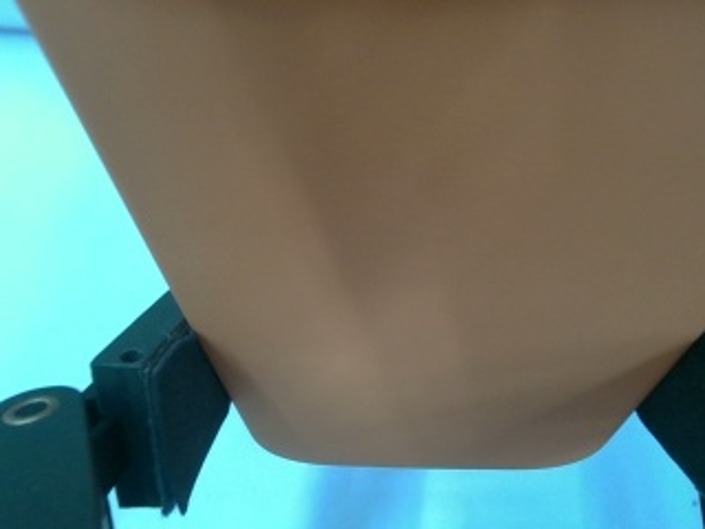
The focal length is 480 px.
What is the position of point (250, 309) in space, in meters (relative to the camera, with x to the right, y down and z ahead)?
(-0.014, 0.006, 0.066)

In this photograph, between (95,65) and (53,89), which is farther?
(53,89)

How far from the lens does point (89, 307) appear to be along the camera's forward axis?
188mm

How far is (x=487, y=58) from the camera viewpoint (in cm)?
3.7

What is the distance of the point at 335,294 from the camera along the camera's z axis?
62 mm

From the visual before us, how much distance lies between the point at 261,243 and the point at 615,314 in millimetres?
45

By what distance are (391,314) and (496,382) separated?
2.4 cm

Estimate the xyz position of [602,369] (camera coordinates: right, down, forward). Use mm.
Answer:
(37, 16, 70)

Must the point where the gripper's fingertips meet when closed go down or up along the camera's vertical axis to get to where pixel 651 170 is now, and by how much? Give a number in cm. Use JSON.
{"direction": "up", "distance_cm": 1.6}

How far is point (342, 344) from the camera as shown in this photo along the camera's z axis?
0.07 m

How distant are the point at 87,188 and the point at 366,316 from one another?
0.646ft

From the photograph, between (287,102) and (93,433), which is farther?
(93,433)

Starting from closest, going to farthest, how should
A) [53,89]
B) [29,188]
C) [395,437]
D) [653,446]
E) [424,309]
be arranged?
[424,309] → [395,437] → [653,446] → [29,188] → [53,89]

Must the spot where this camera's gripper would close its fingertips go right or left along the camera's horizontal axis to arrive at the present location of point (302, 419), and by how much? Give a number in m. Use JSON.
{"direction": "left", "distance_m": 0.024}

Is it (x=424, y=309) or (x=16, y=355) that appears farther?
(x=16, y=355)

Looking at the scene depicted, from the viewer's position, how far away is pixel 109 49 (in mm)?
40

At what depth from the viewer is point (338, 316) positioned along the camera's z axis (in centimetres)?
6.5

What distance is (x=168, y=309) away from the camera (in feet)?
0.26

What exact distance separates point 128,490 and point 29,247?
0.17 m

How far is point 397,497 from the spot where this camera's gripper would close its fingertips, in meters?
0.07

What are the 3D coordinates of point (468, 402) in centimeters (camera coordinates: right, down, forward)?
(2.0, 2.3, 8.0)

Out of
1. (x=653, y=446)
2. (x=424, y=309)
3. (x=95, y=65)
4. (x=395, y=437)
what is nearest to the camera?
(x=95, y=65)

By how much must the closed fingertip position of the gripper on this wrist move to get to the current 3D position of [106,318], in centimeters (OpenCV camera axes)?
(-10.7, 1.3, 7.2)

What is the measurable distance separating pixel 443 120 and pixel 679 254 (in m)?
0.03

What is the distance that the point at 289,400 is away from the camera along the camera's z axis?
3.34 inches

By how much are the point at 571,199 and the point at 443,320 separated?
0.078 feet

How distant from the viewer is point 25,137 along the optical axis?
0.23m
